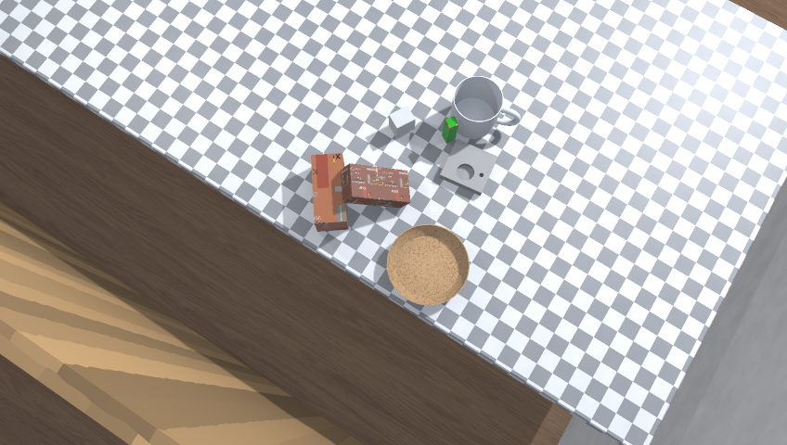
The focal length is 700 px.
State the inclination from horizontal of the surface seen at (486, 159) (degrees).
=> Approx. 0 degrees.
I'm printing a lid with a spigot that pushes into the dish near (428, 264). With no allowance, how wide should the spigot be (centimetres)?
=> Approx. 13.0cm.
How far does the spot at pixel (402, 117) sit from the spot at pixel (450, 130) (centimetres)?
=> Approx. 8.5cm.
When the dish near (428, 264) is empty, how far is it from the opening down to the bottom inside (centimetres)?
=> Approx. 1.8cm.
